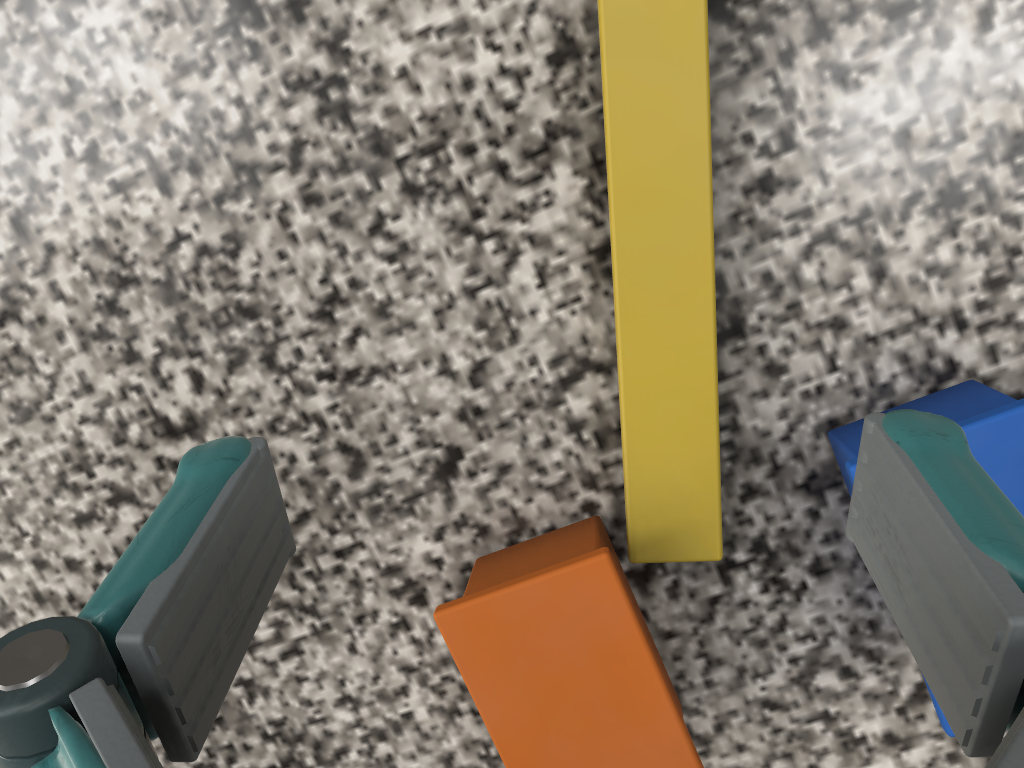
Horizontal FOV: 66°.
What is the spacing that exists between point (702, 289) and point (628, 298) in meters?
0.03

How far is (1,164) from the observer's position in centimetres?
34.0

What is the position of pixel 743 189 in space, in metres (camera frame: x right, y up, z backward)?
(0.090, 0.076, -0.310)

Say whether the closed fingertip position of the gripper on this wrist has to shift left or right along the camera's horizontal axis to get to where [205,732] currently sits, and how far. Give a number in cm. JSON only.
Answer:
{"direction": "left", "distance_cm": 5.0}

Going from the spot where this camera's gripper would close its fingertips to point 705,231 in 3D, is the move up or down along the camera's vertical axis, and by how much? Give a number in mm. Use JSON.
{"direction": "up", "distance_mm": 73}

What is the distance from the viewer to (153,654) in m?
0.10

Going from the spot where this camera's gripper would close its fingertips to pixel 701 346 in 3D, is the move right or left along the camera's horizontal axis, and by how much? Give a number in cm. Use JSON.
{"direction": "right", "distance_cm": 6.4}

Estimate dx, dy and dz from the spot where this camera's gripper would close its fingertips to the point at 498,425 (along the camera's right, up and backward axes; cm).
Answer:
(-1.4, -0.1, -20.6)

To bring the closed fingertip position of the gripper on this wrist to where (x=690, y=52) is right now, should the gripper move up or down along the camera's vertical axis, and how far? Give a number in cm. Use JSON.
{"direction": "up", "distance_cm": 13.4}

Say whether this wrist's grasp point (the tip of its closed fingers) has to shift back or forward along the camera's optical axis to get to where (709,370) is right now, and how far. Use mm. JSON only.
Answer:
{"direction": "forward", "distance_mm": 170}

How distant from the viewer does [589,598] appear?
0.29m

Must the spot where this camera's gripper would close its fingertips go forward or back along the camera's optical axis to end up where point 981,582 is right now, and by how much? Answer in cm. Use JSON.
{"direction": "back", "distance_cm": 4.2}

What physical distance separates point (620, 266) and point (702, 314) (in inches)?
1.42

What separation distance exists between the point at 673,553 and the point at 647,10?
206mm

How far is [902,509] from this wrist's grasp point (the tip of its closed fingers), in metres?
0.05

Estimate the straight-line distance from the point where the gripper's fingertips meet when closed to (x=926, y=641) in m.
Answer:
0.06

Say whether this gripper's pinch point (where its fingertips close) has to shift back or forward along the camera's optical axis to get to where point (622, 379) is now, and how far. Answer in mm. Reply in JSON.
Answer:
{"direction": "forward", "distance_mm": 174}

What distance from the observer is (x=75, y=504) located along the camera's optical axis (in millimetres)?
372

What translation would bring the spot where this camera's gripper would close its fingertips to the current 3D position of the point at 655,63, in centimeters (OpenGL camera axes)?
(4.3, 13.1, -14.8)

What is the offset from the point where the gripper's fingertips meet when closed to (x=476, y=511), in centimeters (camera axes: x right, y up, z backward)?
(-2.4, -4.0, -21.6)
